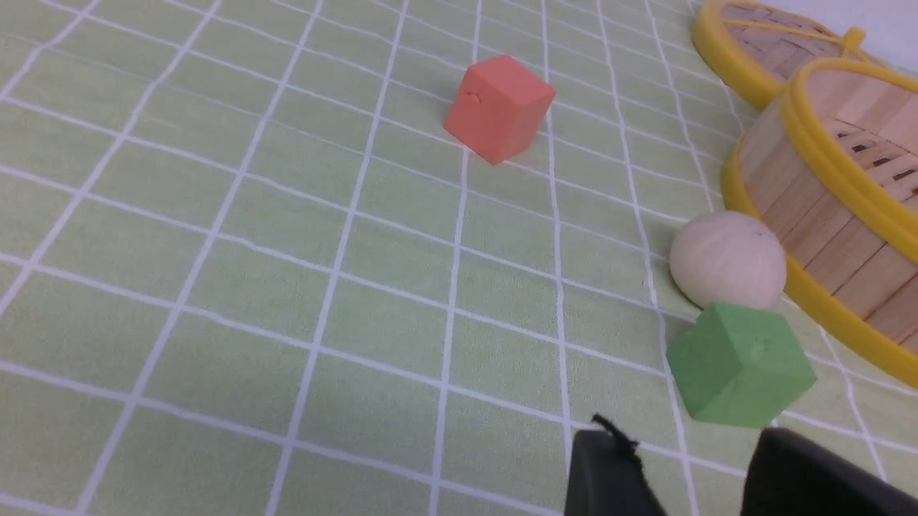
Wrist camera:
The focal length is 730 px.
Between the beige bun and the green cube, which is at greater depth?
=> beige bun
I'm wondering whether the green cube is less wide than 2 cm. Answer yes or no.
=> No
camera to the basket distance pls
Use centimeters. Number only.
=> 35.3
